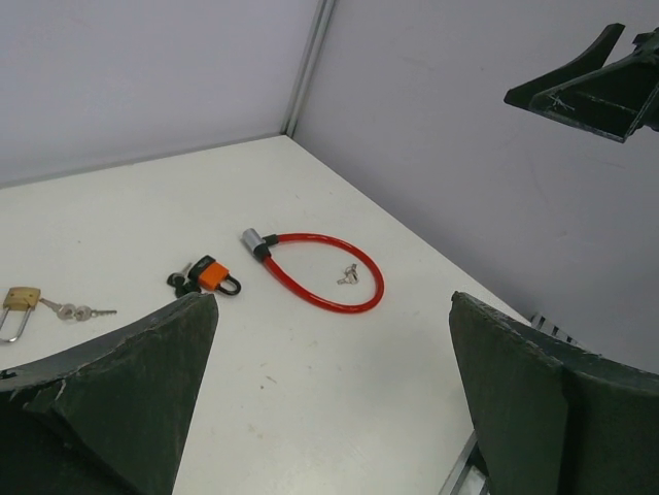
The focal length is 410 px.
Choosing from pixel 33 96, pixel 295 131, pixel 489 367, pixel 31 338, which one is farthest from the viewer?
pixel 295 131

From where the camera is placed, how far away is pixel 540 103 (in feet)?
1.133

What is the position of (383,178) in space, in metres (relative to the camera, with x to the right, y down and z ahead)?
(0.123, -0.167, 0.929)

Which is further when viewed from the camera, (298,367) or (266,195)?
(266,195)

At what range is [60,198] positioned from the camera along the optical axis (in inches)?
23.66

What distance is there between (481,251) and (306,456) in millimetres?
571

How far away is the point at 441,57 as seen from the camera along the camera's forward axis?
76.4 cm

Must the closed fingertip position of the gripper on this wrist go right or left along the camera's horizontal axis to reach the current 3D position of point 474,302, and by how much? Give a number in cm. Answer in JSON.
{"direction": "right", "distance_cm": 4.5}

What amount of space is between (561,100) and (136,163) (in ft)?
2.204

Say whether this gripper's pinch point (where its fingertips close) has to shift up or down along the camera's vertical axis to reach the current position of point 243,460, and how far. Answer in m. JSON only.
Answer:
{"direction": "down", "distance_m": 0.203}

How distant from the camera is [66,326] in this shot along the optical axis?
0.464 meters

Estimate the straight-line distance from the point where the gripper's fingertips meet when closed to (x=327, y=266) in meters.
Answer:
0.547

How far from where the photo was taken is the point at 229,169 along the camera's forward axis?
2.646ft

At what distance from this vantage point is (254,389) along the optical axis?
488mm

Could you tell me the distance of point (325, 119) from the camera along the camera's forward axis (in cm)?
96.8

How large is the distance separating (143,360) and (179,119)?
30.49 inches

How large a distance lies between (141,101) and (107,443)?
73.3 cm

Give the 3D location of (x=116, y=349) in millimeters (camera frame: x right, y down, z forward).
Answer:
(-47, 22, 89)

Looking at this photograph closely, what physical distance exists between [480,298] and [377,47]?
0.550m

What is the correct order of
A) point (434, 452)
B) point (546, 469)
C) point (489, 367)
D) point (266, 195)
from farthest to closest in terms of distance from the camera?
point (266, 195) > point (434, 452) > point (489, 367) > point (546, 469)

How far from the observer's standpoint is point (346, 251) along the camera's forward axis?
2.443 ft

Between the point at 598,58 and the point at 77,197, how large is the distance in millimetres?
701

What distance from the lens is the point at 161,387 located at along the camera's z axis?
0.105 m

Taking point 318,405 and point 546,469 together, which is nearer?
point 546,469

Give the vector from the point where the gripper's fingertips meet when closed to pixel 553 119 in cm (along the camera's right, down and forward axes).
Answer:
(19.4, -13.3, 19.8)

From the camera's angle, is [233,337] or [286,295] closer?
[233,337]

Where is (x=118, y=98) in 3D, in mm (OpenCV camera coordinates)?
(-347, -251, 657)
